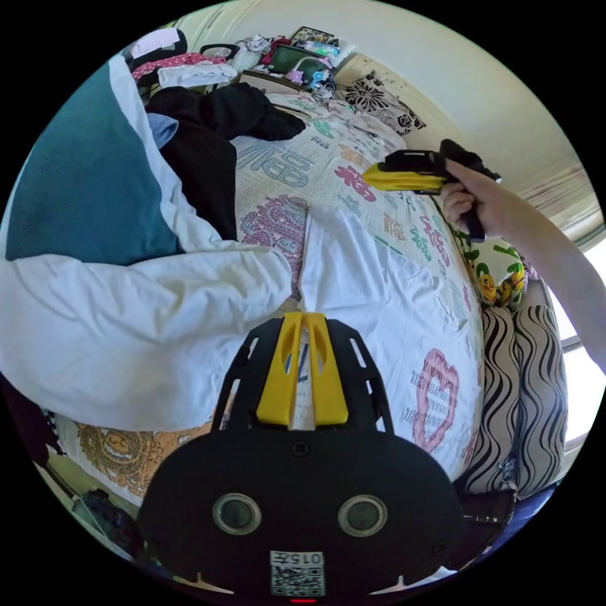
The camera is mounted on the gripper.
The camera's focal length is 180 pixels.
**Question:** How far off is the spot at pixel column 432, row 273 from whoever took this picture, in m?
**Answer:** 0.399 meters

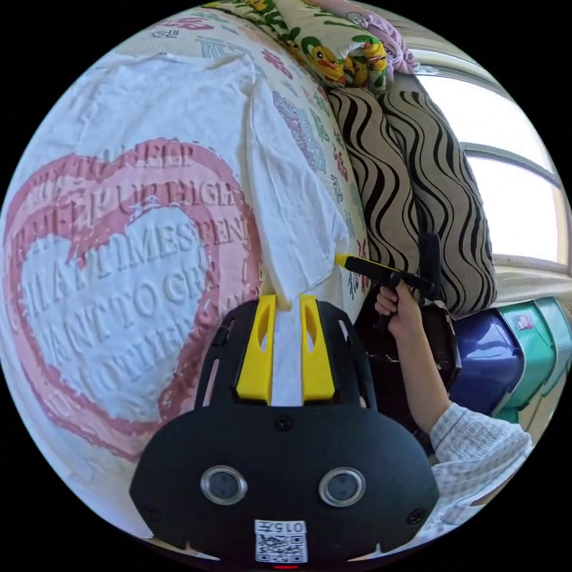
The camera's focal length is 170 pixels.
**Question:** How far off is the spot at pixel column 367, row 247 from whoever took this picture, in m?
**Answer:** 0.588 meters

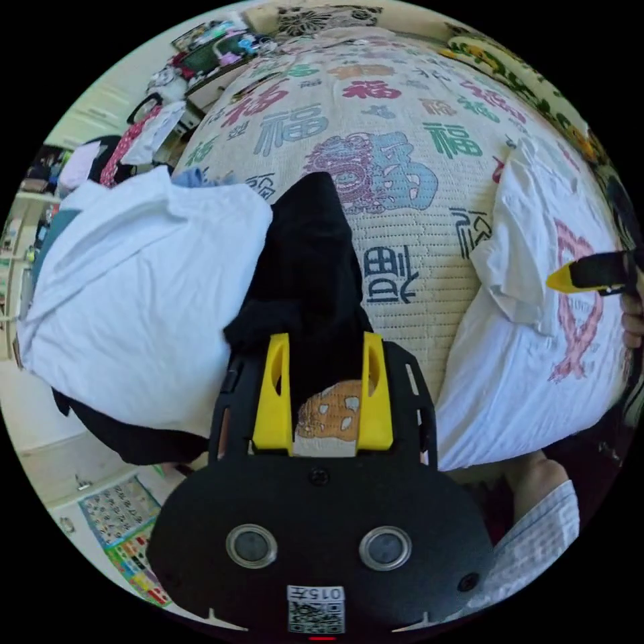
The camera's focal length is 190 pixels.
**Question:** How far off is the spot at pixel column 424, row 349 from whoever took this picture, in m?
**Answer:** 0.197 meters

